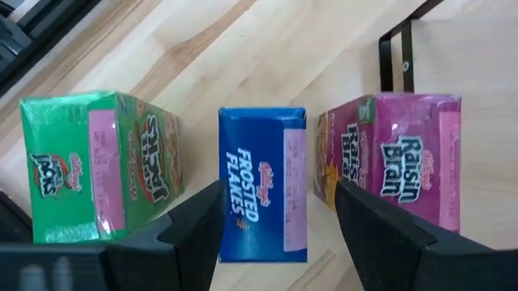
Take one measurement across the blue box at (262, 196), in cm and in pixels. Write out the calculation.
Real size: about 6.9 cm
Opposite edges: (262, 107), (263, 261)
Size in the image = sqrt((263 - 262)^2 + (261 - 107)^2) = 154 px
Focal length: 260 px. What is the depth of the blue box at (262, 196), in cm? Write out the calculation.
Depth = focal length * real size / size in the image = 260 * 6.9 / 154 = 11.6 cm
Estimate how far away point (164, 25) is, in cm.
23.8
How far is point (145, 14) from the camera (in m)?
0.237
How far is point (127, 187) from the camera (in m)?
0.125
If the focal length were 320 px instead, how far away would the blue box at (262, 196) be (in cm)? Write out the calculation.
Depth = focal length * real size / size in the image = 320 * 6.9 / 154 = 14.3 cm
